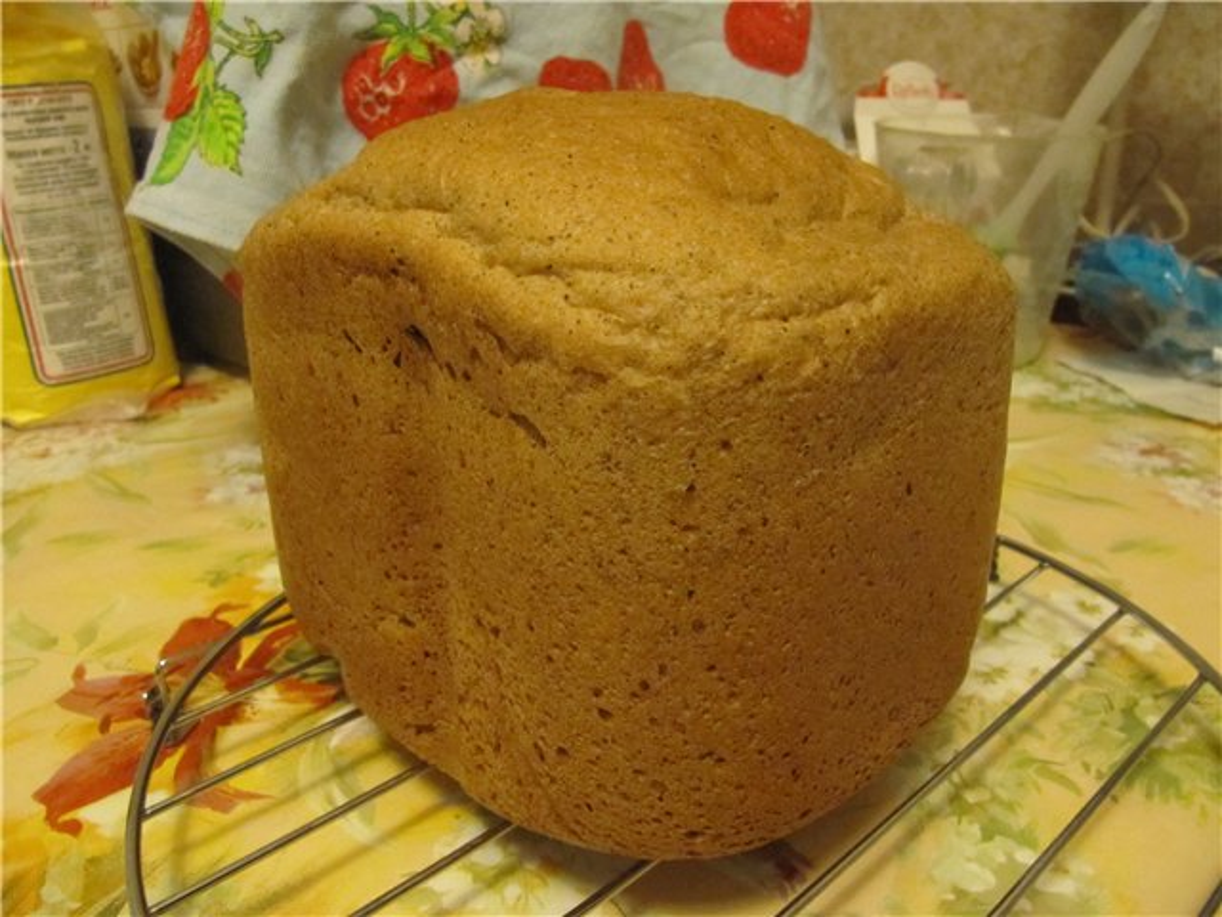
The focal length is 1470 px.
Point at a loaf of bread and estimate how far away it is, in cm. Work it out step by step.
Location: (631, 457)
Edge pixels: (333, 176), (917, 726)
Size in the image = sqrt((917 - 333)^2 + (726 - 176)^2) = 802 px
Physical size ≈ 17.5 cm
Distance from the camera = focal length * physical size / size in the image = 1470 * 17.5 / 802 = 32.1 cm
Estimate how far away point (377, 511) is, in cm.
35.4
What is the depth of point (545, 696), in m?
0.322
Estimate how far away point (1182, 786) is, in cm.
36.7
